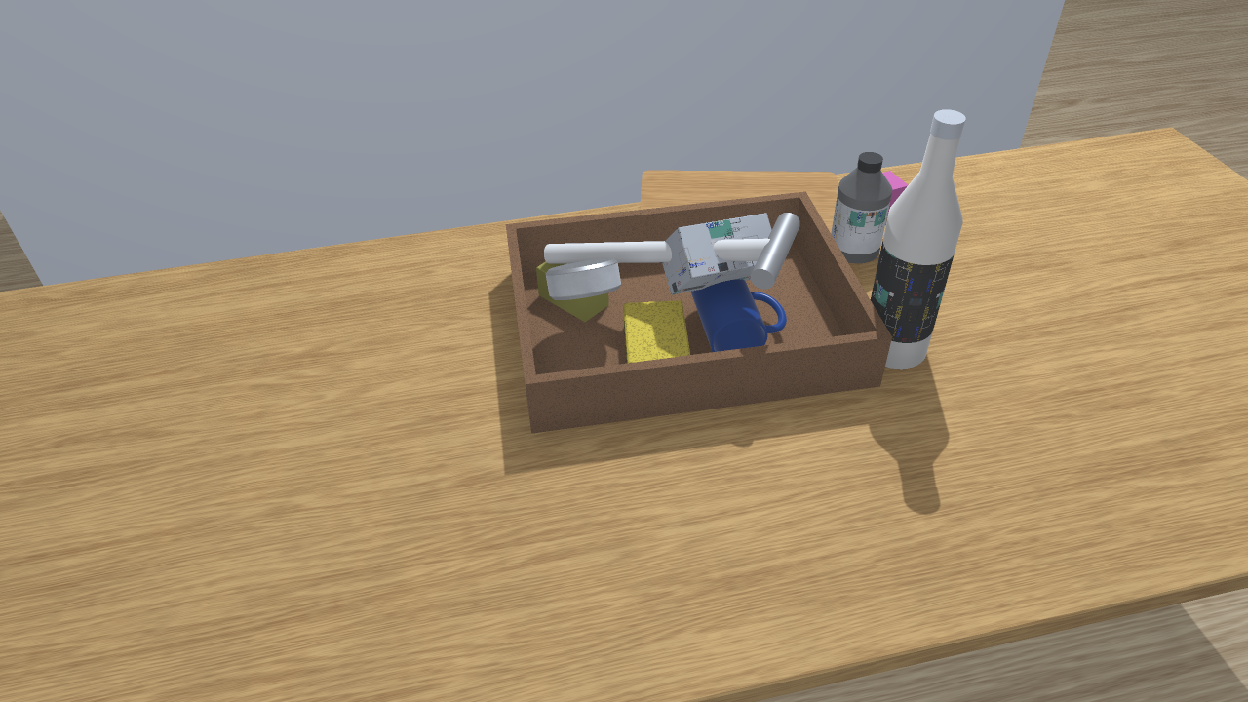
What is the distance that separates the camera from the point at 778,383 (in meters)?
0.999

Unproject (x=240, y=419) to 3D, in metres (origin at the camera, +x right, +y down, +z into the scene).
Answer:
(-0.432, 0.077, 1.014)

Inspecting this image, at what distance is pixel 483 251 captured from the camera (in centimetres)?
124.6

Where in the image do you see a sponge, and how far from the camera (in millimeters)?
(655, 331), 1049 millimeters

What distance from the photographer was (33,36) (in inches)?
52.56

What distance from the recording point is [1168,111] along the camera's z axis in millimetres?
3417

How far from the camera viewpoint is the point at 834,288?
43.48 inches

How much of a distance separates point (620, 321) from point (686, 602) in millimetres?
401

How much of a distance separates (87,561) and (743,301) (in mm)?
728

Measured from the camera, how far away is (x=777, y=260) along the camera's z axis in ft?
3.161

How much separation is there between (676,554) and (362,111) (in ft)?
3.327

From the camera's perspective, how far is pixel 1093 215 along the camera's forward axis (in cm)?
128.1

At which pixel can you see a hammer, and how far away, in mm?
[662,252], 1044 mm

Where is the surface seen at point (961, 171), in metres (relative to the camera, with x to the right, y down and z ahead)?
(0.516, -0.275, 1.377)

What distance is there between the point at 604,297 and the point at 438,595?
0.437m

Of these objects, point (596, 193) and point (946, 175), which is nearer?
point (946, 175)

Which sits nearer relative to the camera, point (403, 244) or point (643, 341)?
point (643, 341)

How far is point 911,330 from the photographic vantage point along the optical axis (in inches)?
39.80

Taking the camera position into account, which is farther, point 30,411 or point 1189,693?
point 1189,693
